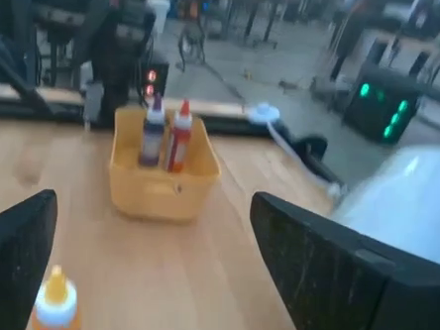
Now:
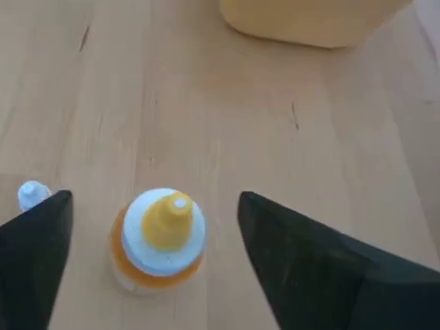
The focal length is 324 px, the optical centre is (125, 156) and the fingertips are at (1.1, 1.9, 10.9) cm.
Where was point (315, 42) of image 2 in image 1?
[169, 218]
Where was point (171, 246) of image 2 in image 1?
[59, 299]
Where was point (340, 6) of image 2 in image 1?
[172, 198]
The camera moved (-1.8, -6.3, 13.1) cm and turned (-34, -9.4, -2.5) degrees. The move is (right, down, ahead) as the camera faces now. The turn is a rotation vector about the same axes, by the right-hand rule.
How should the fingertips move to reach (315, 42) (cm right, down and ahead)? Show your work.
Same point in image 1: (169, 218)
Lens distortion: small
Corrected for the turn = (169, 218) rotated by (34, 9.4, 2.5) degrees = (233, 19)
Shift in x = 233 − 315 = -82 px
Pixels from centre = 233 − 125 = 108 px
Depth = (focal length × move right − pixels from centre × move ahead) ÷ shift = (324 × (-1.8) − 108 × 13.1) ÷ (-82) = (-583.2 − 1414.8) ÷ (-82) = -1998 ÷ (-82) = 24.4 cm
Right of the camera ≈ 14.5 cm
Down from the camera ≈ -8.6 cm
Offset = (right, down, depth) − fingertips = (14.5, -8.6, 24.4) − (1.1, 1.9, 10.9) = (13.4, -10.5, 13.5) cm
Would closing now pinch that exact spot? no
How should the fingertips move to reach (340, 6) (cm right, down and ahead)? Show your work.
Same point in image 1: (172, 198)
Lens distortion: small
Corrected for the turn = (172, 198) rotated by (34, 9.4, 2.5) degrees = (241, -5)
Shift in x = 241 − 340 = -99 px
Pixels from centre = 241 − 125 = 116 px
Depth = (focal length × move right − pixels from centre × move ahead) ÷ shift = (324 × (-1.8) − 116 × 13.1) ÷ (-99) = (-583.2 − 1519.6) ÷ (-99) = -2102.8 ÷ (-99) = 21.2 cm
Right of the camera ≈ 14.2 cm
Down from the camera ≈ -9.9 cm
Offset = (right, down, depth) − fingertips = (14.2, -9.9, 21.2) − (1.1, 1.9, 10.9) = (13.1, -11.8, 10.3) cm
Would closing now pinch that exact spot? no
